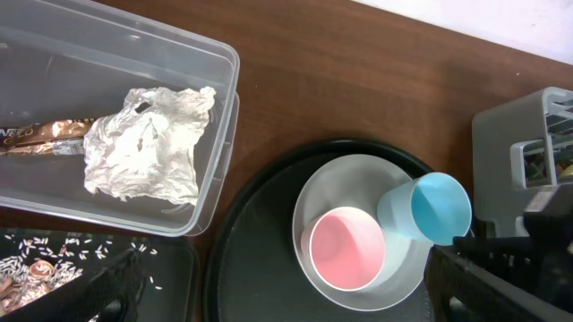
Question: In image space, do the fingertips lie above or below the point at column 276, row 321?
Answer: above

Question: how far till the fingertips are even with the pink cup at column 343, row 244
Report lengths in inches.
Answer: 6.0 inches

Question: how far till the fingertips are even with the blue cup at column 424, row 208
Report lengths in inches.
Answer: 8.9 inches

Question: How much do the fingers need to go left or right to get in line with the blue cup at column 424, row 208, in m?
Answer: 0.171 meters to the right

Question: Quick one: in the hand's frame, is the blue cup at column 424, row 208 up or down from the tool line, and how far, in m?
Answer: 0.139 meters down

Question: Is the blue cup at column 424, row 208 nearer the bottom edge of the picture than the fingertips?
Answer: no

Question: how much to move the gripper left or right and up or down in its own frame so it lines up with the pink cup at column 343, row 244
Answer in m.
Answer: 0.056 meters to the right / 0.130 meters down

